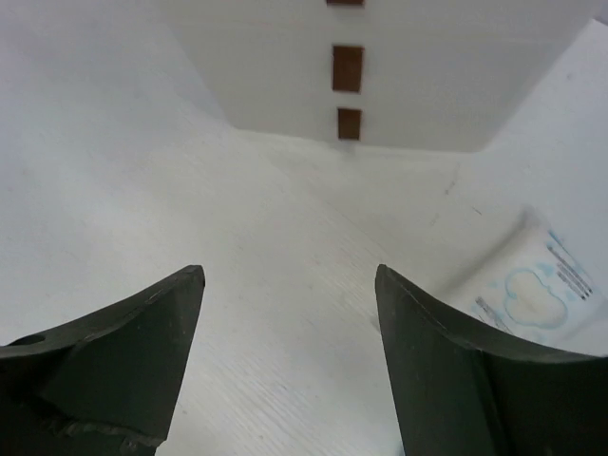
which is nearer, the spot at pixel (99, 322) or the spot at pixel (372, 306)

The spot at pixel (99, 322).

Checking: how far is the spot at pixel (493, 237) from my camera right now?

0.328 meters.

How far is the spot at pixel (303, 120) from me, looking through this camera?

0.339 meters.

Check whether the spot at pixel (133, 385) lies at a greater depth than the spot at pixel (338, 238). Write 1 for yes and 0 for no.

0

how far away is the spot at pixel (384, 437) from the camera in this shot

0.305 meters.

